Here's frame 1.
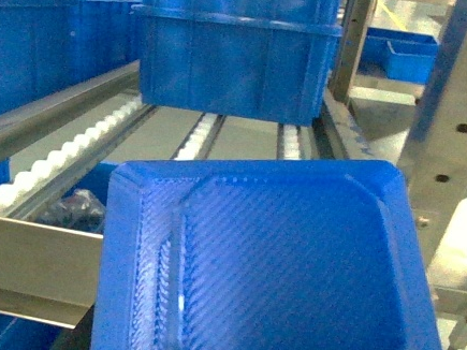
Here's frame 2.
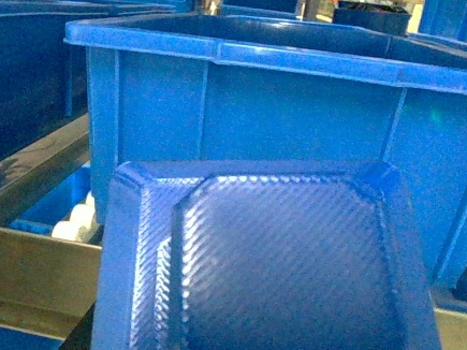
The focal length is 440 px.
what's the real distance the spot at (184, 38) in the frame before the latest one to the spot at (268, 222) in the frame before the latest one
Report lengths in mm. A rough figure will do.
Roughly 740 millimeters.

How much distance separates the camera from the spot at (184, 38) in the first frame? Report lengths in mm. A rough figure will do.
Roughly 758 millimeters.

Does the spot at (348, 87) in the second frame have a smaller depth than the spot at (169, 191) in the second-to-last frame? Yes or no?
No.

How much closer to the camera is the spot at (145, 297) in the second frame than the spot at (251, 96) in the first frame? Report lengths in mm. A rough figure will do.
722 millimeters.

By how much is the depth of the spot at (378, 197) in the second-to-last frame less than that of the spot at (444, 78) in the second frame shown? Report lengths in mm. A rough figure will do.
209 millimeters.

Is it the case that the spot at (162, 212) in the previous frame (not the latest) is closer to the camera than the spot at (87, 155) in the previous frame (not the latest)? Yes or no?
Yes.

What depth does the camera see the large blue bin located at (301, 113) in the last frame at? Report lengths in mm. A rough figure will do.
Roughly 306 millimeters.

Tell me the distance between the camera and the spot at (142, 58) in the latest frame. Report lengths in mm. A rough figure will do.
Roughly 304 millimeters.

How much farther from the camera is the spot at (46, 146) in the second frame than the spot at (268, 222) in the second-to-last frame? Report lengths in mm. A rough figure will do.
435 millimeters.

